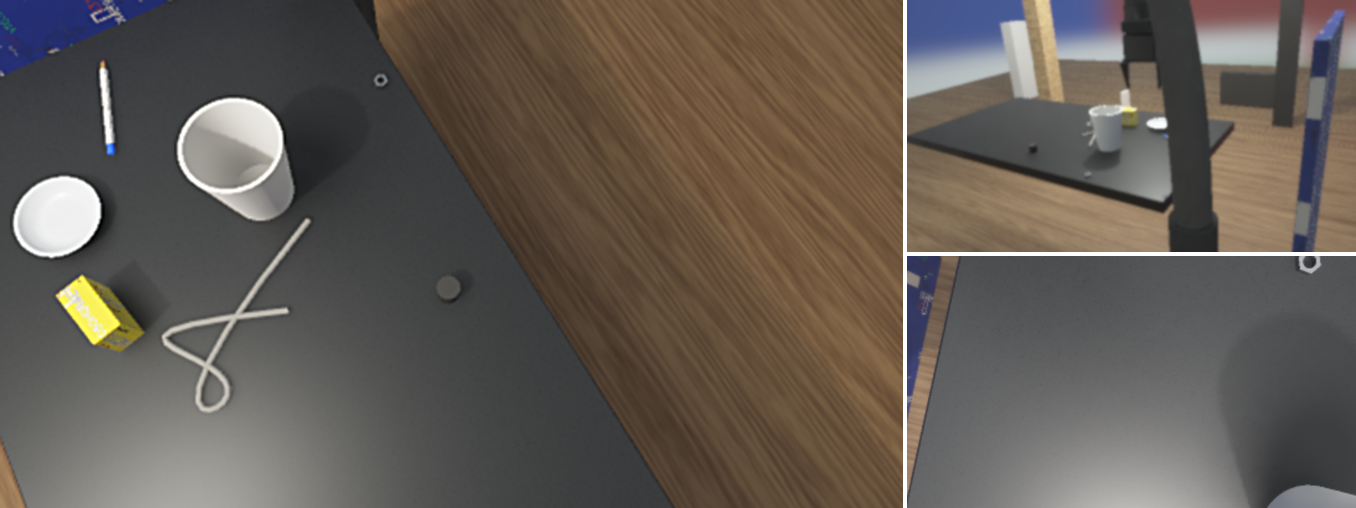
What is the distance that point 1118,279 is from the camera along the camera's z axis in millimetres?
322

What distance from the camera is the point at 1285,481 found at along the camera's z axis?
333 millimetres

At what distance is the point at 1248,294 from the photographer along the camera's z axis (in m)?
0.327

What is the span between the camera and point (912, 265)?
2.754ft

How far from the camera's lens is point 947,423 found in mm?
317

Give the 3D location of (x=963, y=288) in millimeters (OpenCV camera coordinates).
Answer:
(-107, -59, 315)

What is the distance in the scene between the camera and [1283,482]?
33.3cm

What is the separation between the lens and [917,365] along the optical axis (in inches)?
37.98

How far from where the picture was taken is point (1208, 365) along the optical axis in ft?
1.073

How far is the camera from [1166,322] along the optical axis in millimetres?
324
